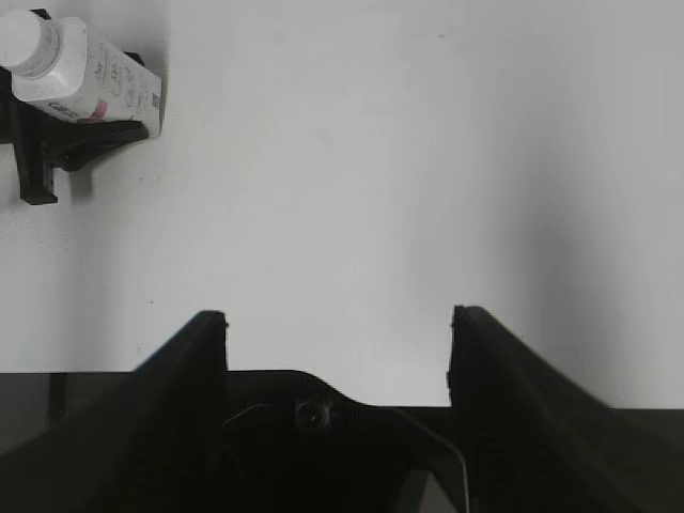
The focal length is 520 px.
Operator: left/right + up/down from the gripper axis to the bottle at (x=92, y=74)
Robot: left: 0.164 meters; up: 0.025 meters
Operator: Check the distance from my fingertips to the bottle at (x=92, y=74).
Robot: 0.327 meters
